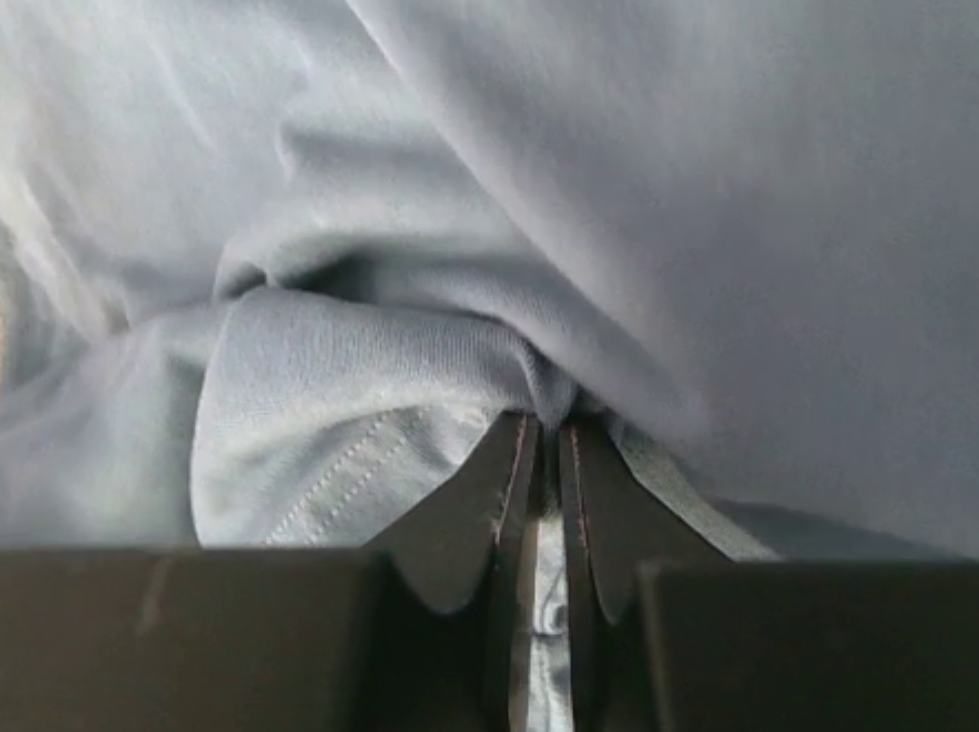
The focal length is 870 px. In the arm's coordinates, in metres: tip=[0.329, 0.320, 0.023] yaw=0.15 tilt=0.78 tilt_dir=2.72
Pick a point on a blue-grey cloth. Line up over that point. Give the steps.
Blue-grey cloth: at (806, 129)
Where the gripper would land: (554, 419)
Gap right in the picture ≈ 0.037 m
Gap up in the picture ≈ 0.058 m
Picture right, in the arm's axes = (cos(yaw), sin(yaw)) = (cos(0.15), sin(0.15)) = (0.989, 0.149)
Picture up, in the arm's axes = (-sin(yaw), cos(yaw)) = (-0.149, 0.989)
Move = gap right × picture right + gap up × picture up = 0.037 × (0.989, 0.149) + 0.058 × (-0.149, 0.989) = (0.028, 0.063) m
New position = tip + move = (0.329, 0.320) + (0.028, 0.063) = (0.357, 0.383) m
Distance to move = √(0.028² + 0.063²) = 0.069 m
Already lined up (within 0.02 m)? 0.069 ≥ 0.02, so no
